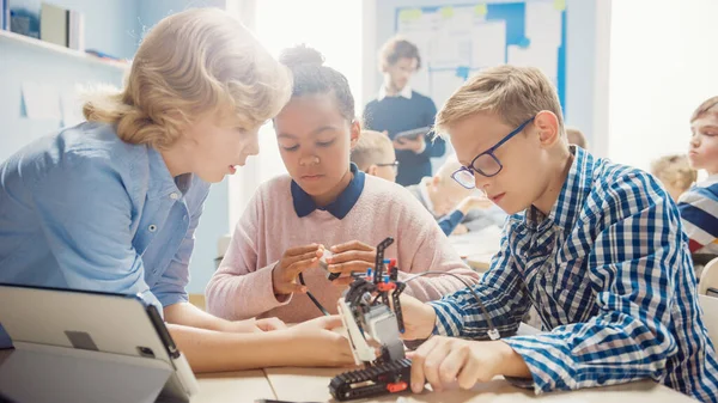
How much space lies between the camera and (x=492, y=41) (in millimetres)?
4840

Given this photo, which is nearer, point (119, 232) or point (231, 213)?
point (119, 232)

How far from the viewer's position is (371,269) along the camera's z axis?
96 cm

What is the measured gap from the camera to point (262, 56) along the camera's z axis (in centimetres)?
117

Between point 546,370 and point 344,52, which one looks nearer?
point 546,370

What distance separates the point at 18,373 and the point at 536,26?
4626mm

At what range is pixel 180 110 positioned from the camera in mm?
1106

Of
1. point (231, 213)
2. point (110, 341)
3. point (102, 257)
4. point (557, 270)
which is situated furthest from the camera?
point (231, 213)

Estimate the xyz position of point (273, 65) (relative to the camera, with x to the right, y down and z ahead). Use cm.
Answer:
(-17, -27, 120)

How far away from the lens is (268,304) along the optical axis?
142 cm

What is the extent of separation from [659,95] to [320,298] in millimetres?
3878

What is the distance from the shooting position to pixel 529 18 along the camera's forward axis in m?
4.77

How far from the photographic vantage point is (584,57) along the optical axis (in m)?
4.70

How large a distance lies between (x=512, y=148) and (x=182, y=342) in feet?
2.36

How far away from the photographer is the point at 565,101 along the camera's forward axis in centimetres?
474

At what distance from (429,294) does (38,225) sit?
2.74 ft

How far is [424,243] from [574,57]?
3.70m

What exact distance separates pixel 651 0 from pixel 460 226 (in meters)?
2.34

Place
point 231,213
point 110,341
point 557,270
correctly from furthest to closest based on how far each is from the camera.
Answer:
point 231,213
point 557,270
point 110,341

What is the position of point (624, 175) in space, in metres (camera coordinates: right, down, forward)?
(0.47, -0.05, 1.08)

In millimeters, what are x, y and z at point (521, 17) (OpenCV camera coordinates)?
(1281, -1456, 4789)

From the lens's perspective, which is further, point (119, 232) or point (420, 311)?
point (420, 311)

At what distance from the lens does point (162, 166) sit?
3.69 ft
